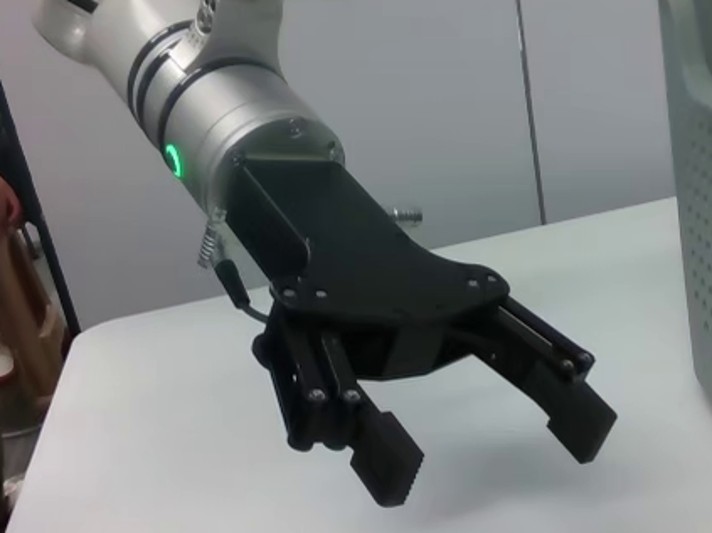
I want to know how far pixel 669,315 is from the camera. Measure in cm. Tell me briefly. It's about 55.4 centimeters away.
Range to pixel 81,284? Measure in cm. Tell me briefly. Depth: 87.1 centimeters.
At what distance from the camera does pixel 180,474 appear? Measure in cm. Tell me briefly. I'd say 49.9 centimeters.
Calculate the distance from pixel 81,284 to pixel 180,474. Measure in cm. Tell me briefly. Roughly 40.7 centimeters.
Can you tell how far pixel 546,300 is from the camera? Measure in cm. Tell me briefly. Roughly 60.6 centimeters.
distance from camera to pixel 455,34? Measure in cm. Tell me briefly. Its depth is about 77.1 centimeters.
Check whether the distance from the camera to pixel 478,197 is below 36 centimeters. no
